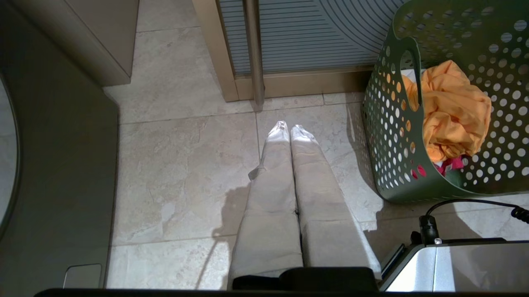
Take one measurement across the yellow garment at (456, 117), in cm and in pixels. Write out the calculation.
Actual size ≈ 22.7 cm
Edge pixels: (454, 63), (458, 155)
Apparent size = √((458 - 454)² + (155 - 63)²) = 92 px
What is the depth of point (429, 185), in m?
0.459
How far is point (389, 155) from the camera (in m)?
0.572
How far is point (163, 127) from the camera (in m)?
0.783
